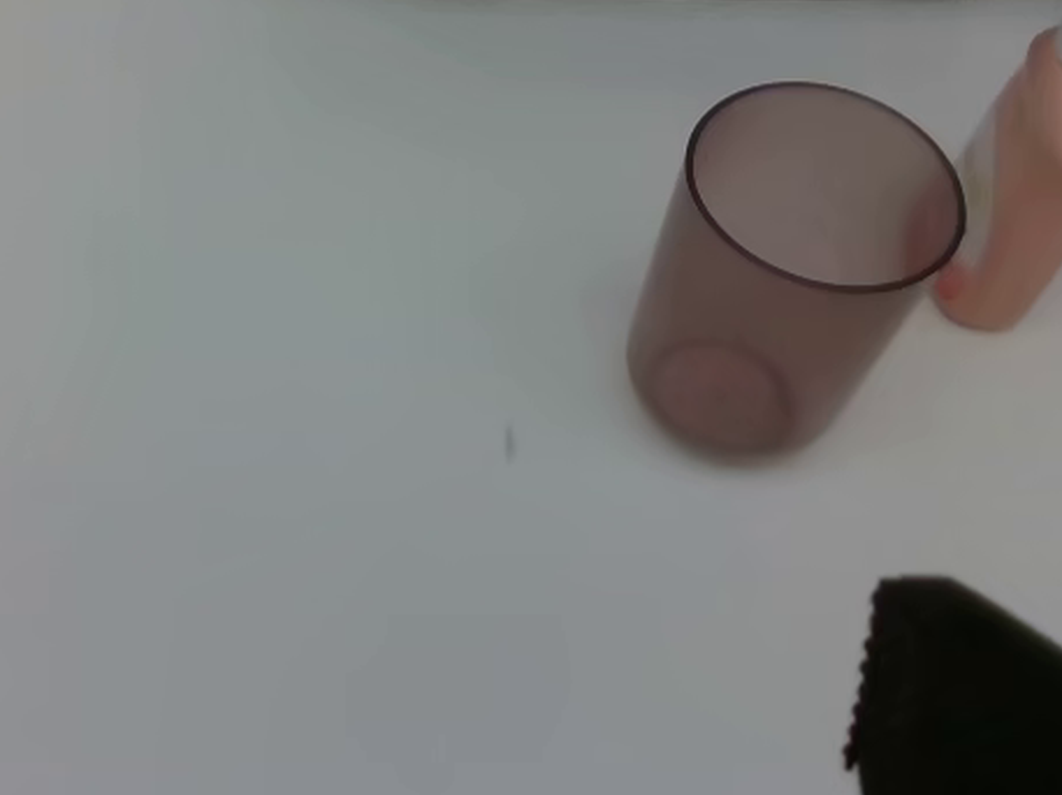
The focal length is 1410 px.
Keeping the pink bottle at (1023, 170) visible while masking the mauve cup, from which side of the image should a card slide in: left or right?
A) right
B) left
B) left

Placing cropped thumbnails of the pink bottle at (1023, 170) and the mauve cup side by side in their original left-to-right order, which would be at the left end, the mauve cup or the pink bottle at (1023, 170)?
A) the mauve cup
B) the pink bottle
A) the mauve cup

